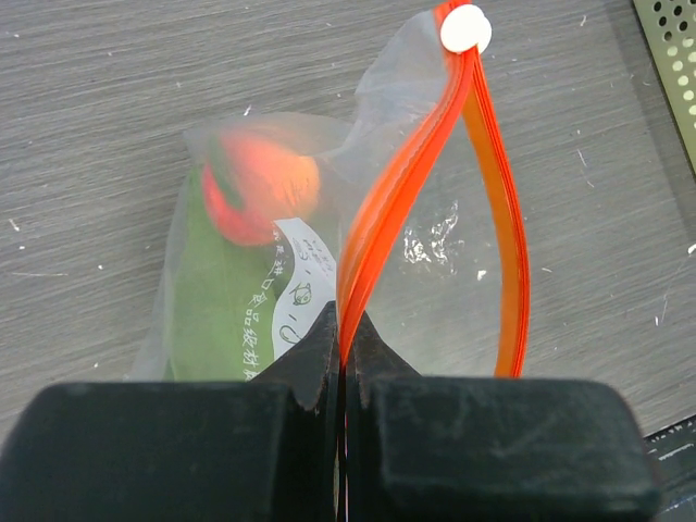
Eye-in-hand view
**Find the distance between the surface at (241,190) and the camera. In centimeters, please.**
Depth: 32.9cm.

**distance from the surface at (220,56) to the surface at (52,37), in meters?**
Looks like 0.124m.

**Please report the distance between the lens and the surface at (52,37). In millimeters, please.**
The depth is 323mm.

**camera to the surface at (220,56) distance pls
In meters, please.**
That's 0.345m.

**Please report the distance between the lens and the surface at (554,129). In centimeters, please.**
Looks like 39.5cm.

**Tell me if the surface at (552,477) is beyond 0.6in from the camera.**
yep

